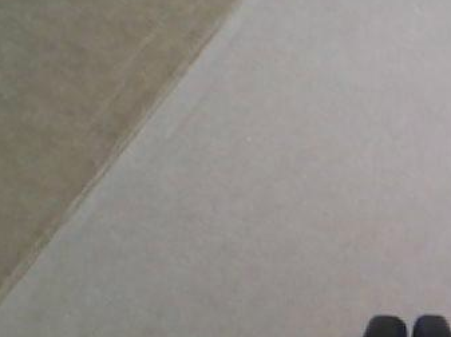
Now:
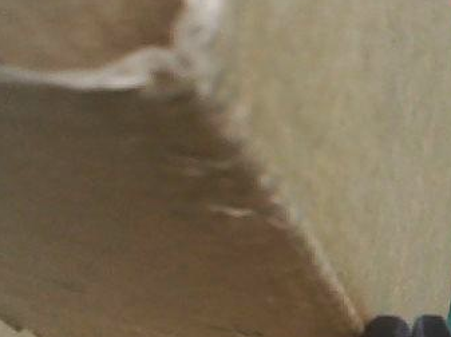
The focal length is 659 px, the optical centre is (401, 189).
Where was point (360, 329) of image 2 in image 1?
moved
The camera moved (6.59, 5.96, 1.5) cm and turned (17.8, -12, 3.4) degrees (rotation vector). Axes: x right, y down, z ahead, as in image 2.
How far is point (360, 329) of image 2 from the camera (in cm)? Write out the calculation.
In image 1: it moved, so can't triangulate
Estimated depth ≈ 11.5 cm
